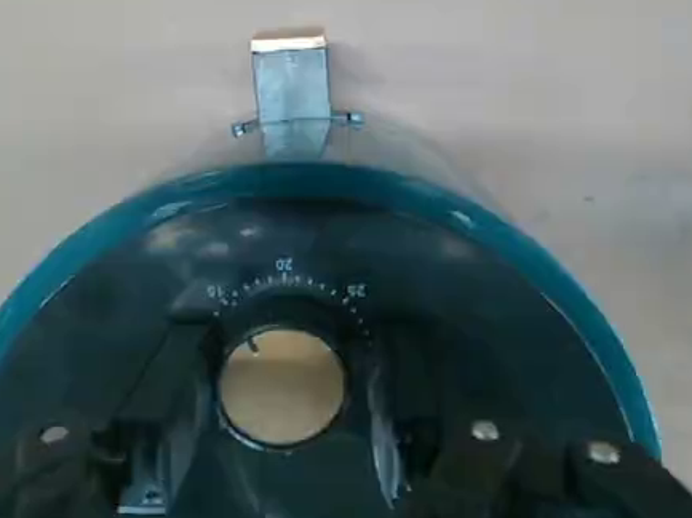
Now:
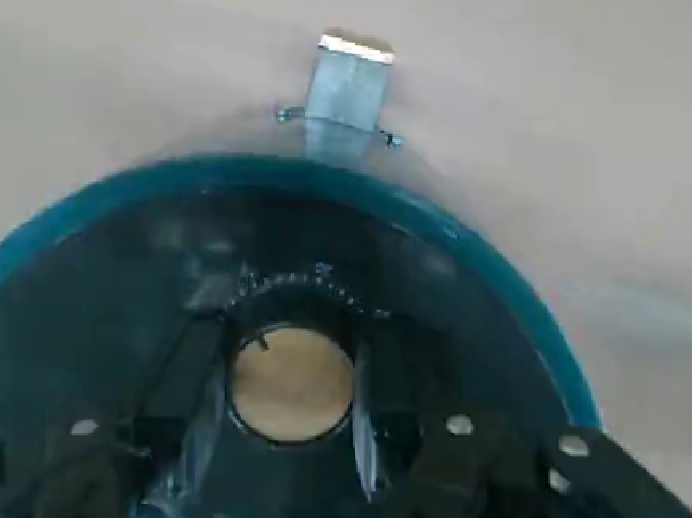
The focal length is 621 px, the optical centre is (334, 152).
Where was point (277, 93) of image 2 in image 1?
[239, 111]
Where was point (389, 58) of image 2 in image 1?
[319, 41]
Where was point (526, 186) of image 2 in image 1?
[514, 117]
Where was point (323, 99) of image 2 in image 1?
[272, 101]
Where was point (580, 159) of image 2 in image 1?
[558, 72]
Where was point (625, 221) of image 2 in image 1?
[623, 117]
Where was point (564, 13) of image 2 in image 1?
out of view
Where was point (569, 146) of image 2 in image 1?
[543, 64]
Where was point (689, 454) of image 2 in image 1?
out of view
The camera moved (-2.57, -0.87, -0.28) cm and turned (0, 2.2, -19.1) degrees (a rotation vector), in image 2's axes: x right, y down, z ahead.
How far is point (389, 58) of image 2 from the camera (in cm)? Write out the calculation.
Match in image 1: (319, 41)
Lens distortion: small
Without the rotation = (319, 41) rotated by (0, -2.2, 19.1) degrees = (333, 38)
Disparity in x = 333 - 389 = -56 px
Pixels from centre = 333 - 334 = -1 px
Depth = (focal length * move right - pixels from centre * move ahead) / disparity = (621 * (-2.57) - (-1) * (-0.28)) / (-56) = (-1595.97 - 0.28) / (-56) = -1596.25 / (-56) = 28.5 cm
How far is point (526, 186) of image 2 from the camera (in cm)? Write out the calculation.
Match in image 1: (514, 117)
Lens distortion: small
Without the rotation = (514, 117) rotated by (0, -2.2, 19.1) degrees = (490, 174)
Disparity in x = 490 - 526 = -36 px
Pixels from centre = 490 - 334 = 156 px
Depth = (focal length * move right - pixels from centre * move ahead) / disparity = (621 * (-2.57) - 156 * (-0.28)) / (-36) = (-1595.97 - (-43.68)) / (-36) = -1552.29 / (-36) = 43.1 cm
